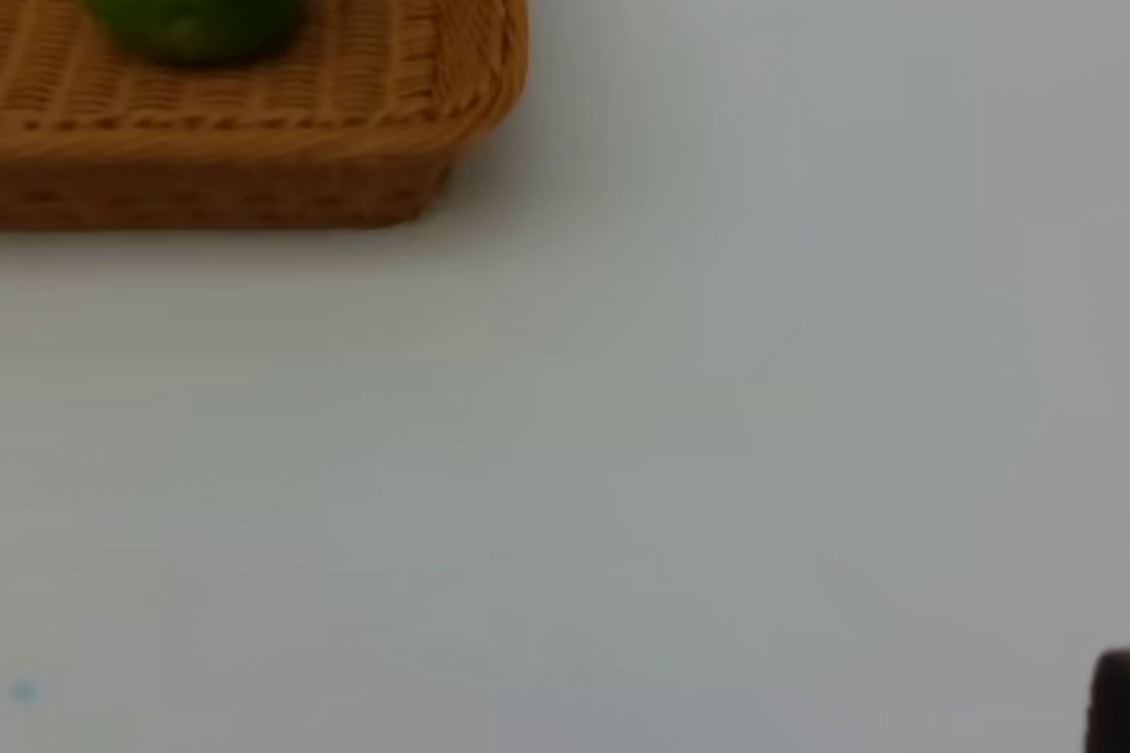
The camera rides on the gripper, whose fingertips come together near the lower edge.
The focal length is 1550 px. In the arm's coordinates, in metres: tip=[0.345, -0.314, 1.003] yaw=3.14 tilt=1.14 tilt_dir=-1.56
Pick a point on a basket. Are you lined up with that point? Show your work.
Basket: pixel (110, 182)
Going straight down, the gripper lands: below the picture
Gap right in the picture ≈ -0.125 m
Gap up in the picture ≈ 0.340 m
Picture right, in the arm's axes = (cos(yaw), sin(yaw)) = (cos(3.14), sin(3.14)) = (-1.000, 0.002)
Picture up, in the arm's axes = (-sin(yaw), cos(yaw)) = (-0.002, -1.000)
Move = gap right × picture right + gap up × picture up = -0.125 × (-1.000, 0.002) + 0.340 × (-0.002, -1.000) = (0.124, -0.340) m
Goal = tip + move = (0.345, -0.314) + (0.124, -0.340) = (0.469, -0.654) m
Distance to move = √(0.124² + (-0.340)²) = 0.362 m
Lined up (within 0.02 m)? 0.362 ≥ 0.02, so no
